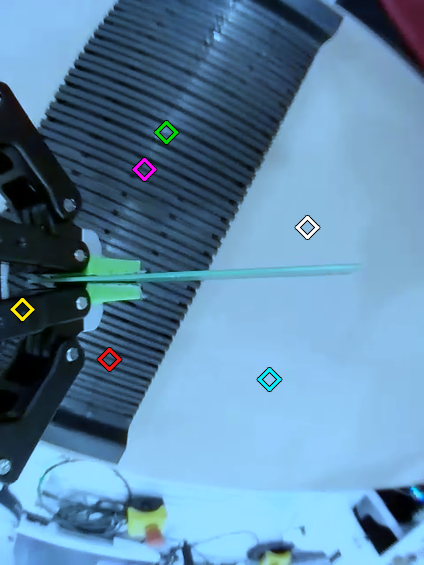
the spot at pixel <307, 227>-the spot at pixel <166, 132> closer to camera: the spot at pixel <166, 132>
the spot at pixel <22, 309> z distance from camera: 7.6 cm
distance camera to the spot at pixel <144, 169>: 23.4 cm
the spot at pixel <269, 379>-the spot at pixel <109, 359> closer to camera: the spot at pixel <109, 359>
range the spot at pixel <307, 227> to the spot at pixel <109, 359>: 22.2 cm
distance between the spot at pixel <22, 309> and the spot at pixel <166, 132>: 19.6 cm
